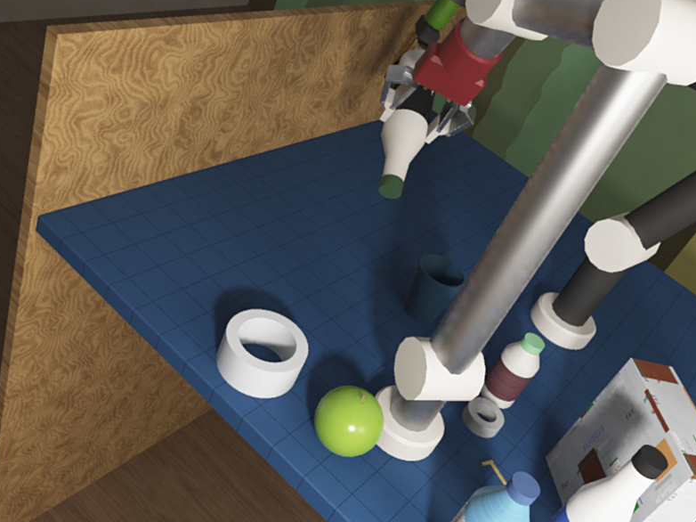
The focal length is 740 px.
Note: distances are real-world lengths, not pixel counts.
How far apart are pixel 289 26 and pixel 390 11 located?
287mm

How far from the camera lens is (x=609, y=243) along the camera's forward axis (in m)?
1.138

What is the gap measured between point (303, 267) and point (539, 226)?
492 mm

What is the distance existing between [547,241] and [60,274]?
29.75 inches

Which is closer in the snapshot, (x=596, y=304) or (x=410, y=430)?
(x=410, y=430)

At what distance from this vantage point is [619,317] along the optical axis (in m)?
1.384

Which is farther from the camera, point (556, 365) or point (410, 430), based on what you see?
point (556, 365)

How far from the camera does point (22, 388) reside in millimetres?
1257

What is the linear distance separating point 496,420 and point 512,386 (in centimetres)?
5.7

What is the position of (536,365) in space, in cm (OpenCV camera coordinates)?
(26.1, 14.5, 102.8)

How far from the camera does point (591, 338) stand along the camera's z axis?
1248 mm

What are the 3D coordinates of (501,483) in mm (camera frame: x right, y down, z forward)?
(198, 286, 957)

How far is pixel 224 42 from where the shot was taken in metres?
1.091

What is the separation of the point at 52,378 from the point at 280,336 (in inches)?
21.96

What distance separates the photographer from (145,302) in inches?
38.18

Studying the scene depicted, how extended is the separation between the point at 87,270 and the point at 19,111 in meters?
1.986

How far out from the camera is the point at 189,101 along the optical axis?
43.83 inches

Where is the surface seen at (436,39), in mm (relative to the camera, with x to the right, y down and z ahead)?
(162, -404, 1357)

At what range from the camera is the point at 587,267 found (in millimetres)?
1188

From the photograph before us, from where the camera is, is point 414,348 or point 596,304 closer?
point 414,348

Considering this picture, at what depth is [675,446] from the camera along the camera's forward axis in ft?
2.653
